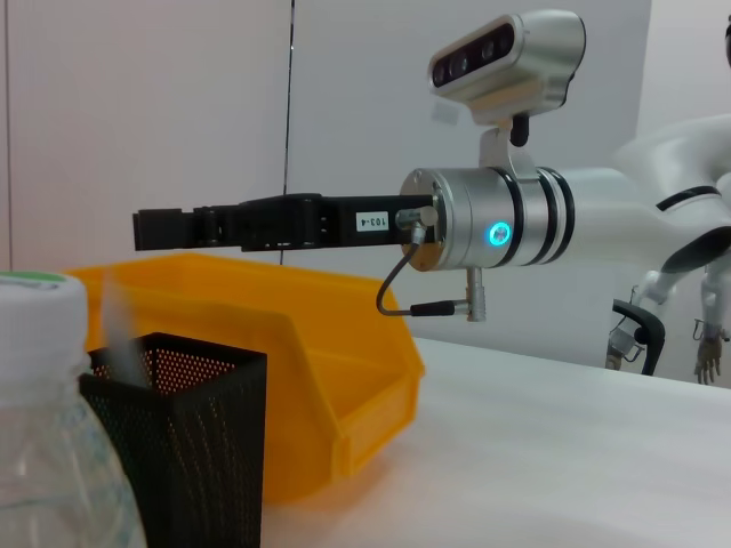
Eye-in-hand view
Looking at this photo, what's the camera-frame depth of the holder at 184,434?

About 28.9 cm.

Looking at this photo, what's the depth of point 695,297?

About 235.8 cm.

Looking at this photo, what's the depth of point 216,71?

About 70.4 cm.

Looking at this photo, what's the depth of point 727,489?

About 47.8 cm.

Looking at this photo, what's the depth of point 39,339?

About 14.0 cm.

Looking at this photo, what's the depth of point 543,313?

About 78.5 cm.

